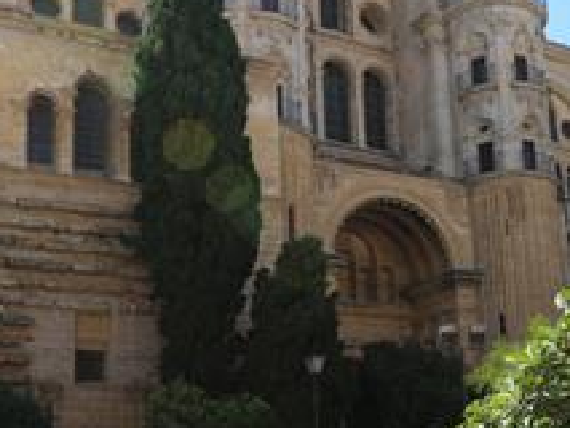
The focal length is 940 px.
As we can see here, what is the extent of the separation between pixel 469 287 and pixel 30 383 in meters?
15.5

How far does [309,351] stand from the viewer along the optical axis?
2424 cm

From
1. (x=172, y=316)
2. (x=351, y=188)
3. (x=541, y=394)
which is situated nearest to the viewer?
(x=541, y=394)

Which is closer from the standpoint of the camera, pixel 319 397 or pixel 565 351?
pixel 565 351

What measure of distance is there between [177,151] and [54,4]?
1452cm

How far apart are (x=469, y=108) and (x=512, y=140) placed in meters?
2.19

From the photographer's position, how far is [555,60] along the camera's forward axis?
4284 cm

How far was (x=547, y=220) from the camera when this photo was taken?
110 ft

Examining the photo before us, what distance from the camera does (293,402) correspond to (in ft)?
77.5

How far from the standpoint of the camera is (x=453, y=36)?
123 ft

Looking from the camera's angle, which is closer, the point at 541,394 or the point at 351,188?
the point at 541,394

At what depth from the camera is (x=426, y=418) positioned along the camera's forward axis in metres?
26.1

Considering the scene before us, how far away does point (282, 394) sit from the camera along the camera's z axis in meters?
23.5

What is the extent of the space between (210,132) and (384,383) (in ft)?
28.3

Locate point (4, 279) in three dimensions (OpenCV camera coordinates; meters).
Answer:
(-7.00, 1.68, 24.45)

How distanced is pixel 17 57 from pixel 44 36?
108cm

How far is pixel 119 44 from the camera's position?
28.5m

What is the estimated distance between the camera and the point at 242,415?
21257 mm

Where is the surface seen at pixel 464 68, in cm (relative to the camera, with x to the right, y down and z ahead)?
(714, -575, 3693)

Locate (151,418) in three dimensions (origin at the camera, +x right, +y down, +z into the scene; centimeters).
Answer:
(-310, 484, 2238)

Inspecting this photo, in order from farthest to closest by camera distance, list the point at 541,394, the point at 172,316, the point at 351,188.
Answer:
the point at 351,188 → the point at 172,316 → the point at 541,394

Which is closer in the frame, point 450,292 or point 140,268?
point 140,268

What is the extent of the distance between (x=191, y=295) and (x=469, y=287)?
12.3 metres
